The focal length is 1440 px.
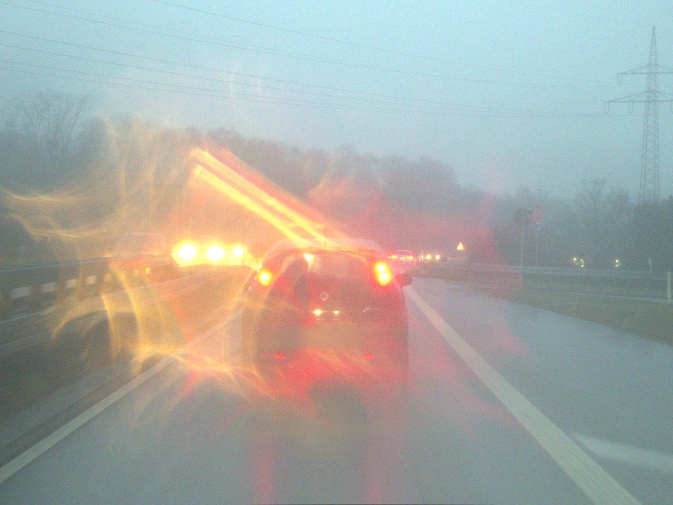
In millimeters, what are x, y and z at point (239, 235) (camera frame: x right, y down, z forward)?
(-868, -147, 12881)

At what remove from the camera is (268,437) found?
12960 mm

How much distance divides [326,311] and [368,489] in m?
1.62

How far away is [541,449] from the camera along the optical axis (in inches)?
413

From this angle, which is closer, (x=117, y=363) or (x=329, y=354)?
(x=329, y=354)

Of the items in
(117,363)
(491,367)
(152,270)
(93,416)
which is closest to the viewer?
(93,416)

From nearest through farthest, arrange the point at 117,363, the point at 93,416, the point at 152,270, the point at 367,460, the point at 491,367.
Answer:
the point at 93,416
the point at 367,460
the point at 117,363
the point at 491,367
the point at 152,270

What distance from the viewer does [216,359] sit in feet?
42.2

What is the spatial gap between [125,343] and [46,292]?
2468mm

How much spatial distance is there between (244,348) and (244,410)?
1.81 feet

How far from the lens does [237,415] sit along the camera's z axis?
1286 centimetres

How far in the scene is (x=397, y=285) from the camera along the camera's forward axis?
13.2 meters

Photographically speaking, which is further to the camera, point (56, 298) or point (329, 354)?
point (56, 298)

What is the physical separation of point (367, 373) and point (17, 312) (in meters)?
3.71

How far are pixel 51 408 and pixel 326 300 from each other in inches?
104

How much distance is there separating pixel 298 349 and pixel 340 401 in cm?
59

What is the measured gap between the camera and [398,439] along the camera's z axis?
12808mm

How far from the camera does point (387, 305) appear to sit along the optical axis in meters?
13.0

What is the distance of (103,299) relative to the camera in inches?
765

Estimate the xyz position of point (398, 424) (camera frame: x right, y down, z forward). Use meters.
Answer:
(0.55, 1.52, 12.82)

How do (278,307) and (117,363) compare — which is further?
(117,363)

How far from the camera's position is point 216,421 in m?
12.8

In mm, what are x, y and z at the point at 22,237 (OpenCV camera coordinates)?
(-13595, -631, 62579)
